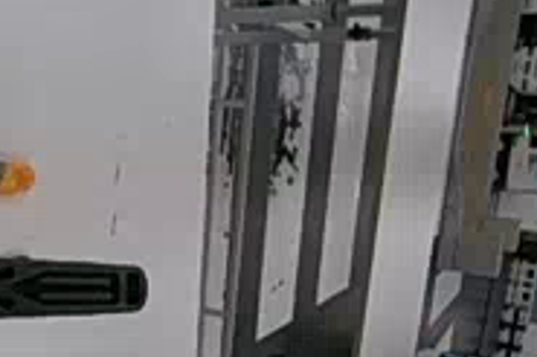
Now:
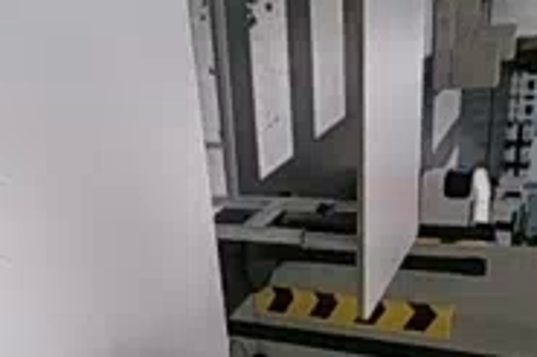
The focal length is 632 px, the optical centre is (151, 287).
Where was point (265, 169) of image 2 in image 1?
[262, 331]
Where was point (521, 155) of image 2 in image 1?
[514, 338]
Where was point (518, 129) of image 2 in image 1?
[513, 313]
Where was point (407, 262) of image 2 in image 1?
out of view
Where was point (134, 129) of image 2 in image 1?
out of view
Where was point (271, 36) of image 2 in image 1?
[288, 206]
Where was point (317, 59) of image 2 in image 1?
[329, 231]
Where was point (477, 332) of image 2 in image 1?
out of view
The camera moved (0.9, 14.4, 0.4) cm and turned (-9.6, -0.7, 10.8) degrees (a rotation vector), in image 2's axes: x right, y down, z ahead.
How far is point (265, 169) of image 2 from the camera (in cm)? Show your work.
Match in image 1: (262, 331)
Lens distortion: small
Corrected for the turn = (262, 331) rotated by (9.6, 0.7, -10.8) degrees = (267, 203)
Shift in y = 203 - 169 = 34 px
Pixels from centre = 203 - 287 = -84 px
Depth = (focal length · move down - pixels from centre · move ahead) / shift = (632 · 14.4 - (-84) · 0.4) / 34 = (9100.8 - (-33.6)) / 34 = 9134.4 / 34 = 268.7 cm
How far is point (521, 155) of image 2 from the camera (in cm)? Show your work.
Match in image 1: (514, 338)
Lens distortion: small
Corrected for the turn = (514, 338) rotated by (9.6, 0.7, -10.8) degrees = (521, 161)
Shift in y = 161 - 155 = 6 px, too small to triangulate
Estimated depth ≈ 1193.5 cm
